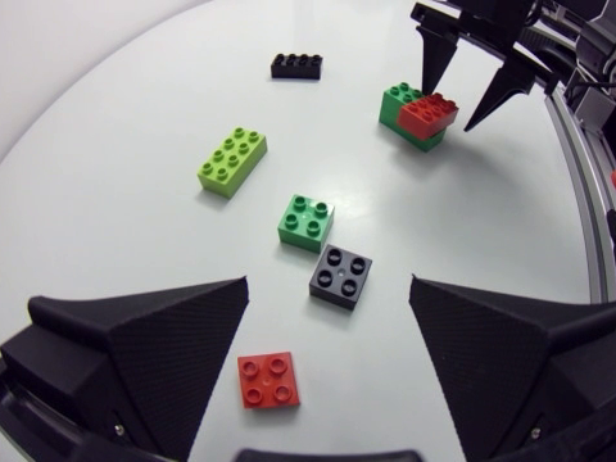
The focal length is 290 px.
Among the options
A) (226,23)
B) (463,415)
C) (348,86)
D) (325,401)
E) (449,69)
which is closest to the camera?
(463,415)

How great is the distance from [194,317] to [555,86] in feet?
0.96

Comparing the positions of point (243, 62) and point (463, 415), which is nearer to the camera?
point (463, 415)

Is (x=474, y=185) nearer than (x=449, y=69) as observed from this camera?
Yes

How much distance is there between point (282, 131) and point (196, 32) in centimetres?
40.3

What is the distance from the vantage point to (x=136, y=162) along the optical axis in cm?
26.3

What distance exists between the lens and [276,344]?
17.5 centimetres

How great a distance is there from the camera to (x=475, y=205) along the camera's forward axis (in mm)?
225

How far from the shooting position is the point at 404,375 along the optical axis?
16.1 cm

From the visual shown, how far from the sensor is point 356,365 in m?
0.17

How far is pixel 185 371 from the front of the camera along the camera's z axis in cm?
6.9

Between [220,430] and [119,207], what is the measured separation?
208 mm

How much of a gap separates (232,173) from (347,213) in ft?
0.31

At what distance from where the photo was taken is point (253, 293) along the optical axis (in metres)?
0.19

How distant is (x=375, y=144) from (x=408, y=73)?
0.17 metres

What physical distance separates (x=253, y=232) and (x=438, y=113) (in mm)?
188

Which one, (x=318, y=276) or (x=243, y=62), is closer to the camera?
(x=318, y=276)

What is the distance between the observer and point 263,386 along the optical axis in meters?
0.14

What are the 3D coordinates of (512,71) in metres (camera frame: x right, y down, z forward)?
(0.172, -0.132, 0.173)

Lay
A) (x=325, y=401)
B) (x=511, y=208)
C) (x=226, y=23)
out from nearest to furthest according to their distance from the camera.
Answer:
(x=325, y=401)
(x=511, y=208)
(x=226, y=23)

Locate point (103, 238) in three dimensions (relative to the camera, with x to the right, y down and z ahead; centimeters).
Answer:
(-18.6, 1.0, 21.7)

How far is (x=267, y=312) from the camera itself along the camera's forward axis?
186mm

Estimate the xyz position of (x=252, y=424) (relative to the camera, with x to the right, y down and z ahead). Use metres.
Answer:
(-0.036, 0.119, 0.148)
